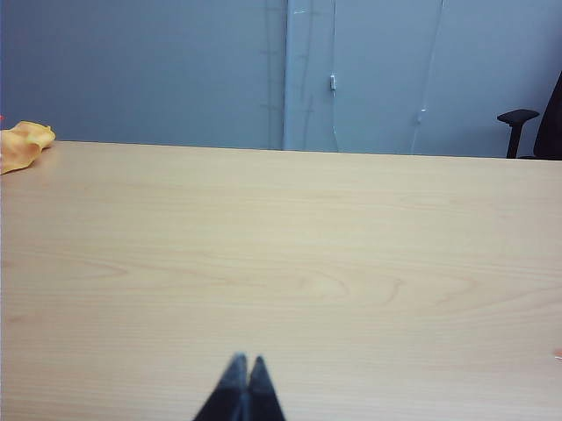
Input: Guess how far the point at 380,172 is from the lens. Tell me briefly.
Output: The depth of the point at 380,172 is 64.0 centimetres.
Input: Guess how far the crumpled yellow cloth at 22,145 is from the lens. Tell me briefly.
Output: The depth of the crumpled yellow cloth at 22,145 is 60.8 centimetres.
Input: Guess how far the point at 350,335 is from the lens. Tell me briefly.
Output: The depth of the point at 350,335 is 32.3 centimetres.
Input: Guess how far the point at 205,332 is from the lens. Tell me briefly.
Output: The depth of the point at 205,332 is 32.1 centimetres.
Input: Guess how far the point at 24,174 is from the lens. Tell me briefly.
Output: The depth of the point at 24,174 is 58.9 centimetres.
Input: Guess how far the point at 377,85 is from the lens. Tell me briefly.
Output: The depth of the point at 377,85 is 177.3 centimetres.
